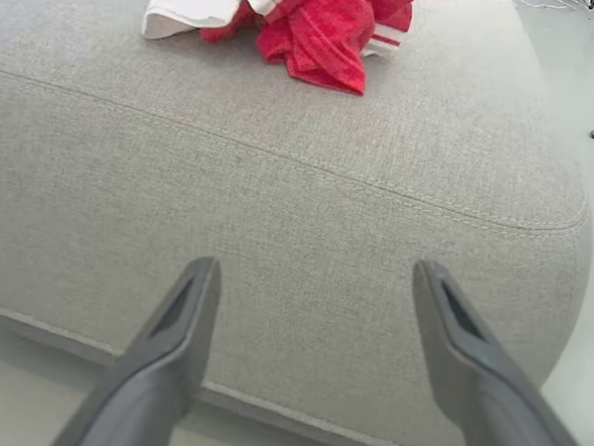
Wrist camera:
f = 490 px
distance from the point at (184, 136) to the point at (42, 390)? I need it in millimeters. About 341 mm
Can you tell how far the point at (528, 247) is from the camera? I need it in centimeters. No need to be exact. About 30 cm
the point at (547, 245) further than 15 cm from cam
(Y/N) Y
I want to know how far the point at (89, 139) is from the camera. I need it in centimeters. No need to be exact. About 32 cm
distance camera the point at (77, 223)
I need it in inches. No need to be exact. About 13 in
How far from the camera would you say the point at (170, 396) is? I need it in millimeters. About 78 mm
